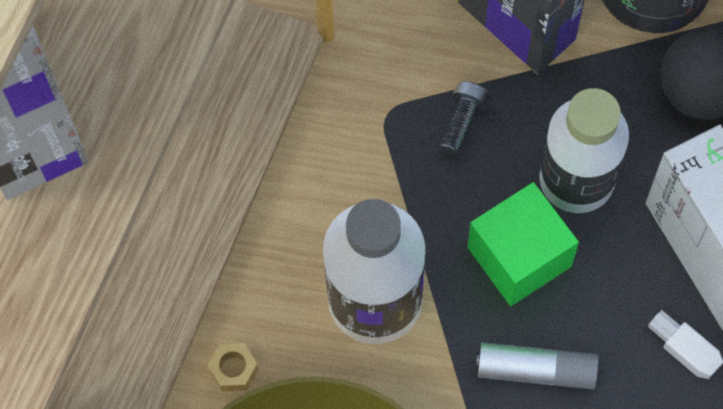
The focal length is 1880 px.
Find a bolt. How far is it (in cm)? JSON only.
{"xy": [464, 113], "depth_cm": 117.6}
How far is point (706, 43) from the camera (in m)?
1.147
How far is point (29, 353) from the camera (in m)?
0.881
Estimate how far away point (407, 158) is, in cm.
118.3
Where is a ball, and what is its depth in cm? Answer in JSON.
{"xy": [696, 73], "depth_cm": 114.3}
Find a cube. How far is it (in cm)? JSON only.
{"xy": [522, 244], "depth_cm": 111.4}
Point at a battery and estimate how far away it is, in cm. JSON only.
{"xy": [537, 365], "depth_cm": 111.4}
